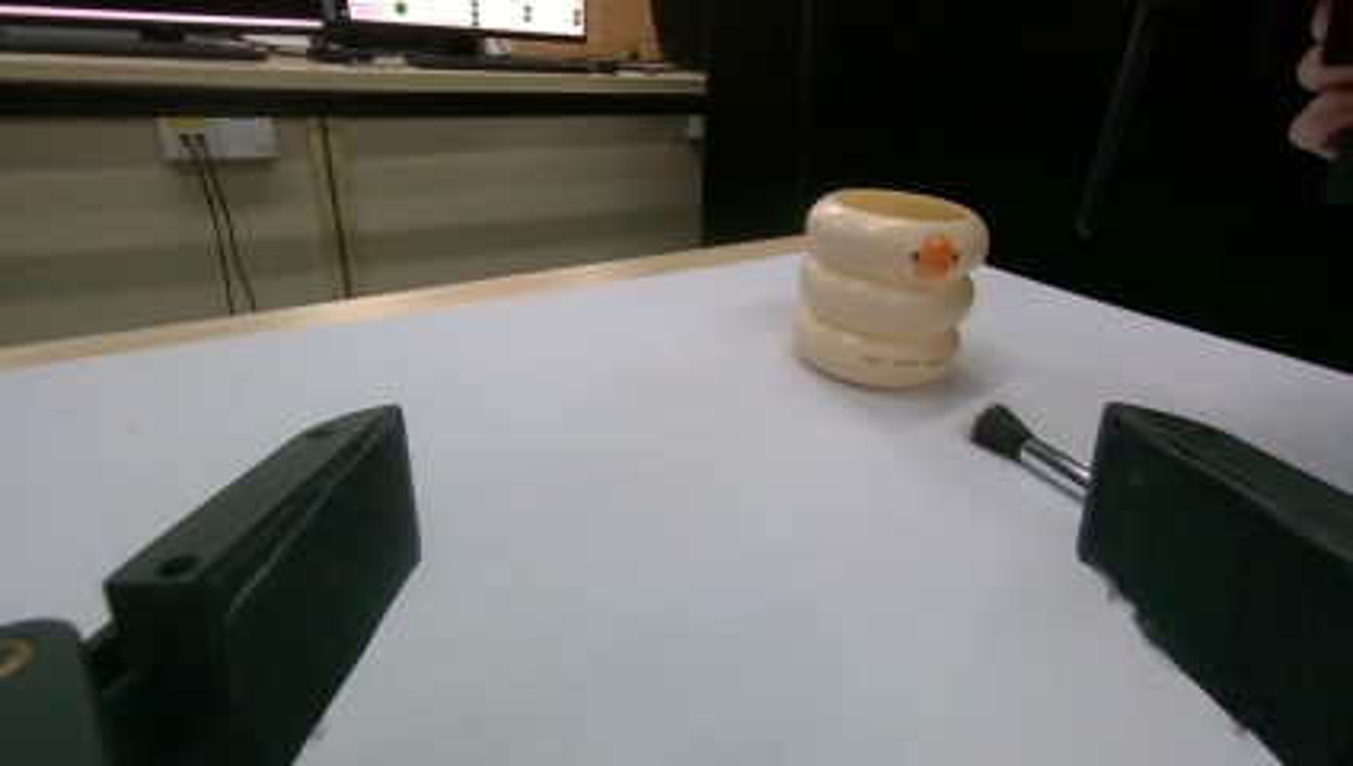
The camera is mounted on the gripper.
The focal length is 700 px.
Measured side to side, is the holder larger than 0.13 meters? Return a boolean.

False

